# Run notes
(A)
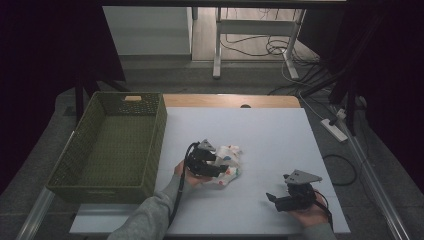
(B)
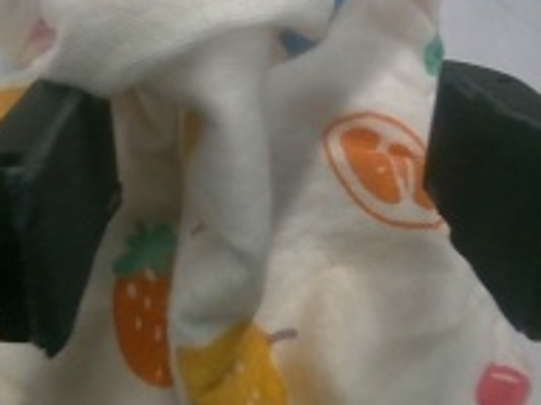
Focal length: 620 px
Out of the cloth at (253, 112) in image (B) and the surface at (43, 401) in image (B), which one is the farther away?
The surface at (43, 401) in image (B).
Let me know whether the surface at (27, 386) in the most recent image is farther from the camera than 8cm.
Yes.
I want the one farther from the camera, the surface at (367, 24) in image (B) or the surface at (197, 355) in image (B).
The surface at (367, 24) in image (B).
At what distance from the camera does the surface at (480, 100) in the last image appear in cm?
9cm.
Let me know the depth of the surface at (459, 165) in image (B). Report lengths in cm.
10cm.
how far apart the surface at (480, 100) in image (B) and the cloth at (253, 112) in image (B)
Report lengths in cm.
4cm.
